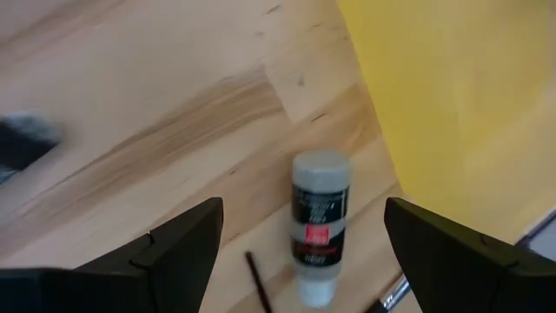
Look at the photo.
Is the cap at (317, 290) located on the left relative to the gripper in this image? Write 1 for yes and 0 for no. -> 0
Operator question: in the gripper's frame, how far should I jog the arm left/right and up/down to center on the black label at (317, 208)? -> Right: 1.0 cm; down: 2.4 cm.
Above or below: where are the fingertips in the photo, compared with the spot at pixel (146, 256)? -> Above.
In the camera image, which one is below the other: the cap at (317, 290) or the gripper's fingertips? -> The cap at (317, 290).
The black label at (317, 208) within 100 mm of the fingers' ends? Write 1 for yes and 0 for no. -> 1
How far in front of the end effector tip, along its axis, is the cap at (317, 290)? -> 4.5 cm.
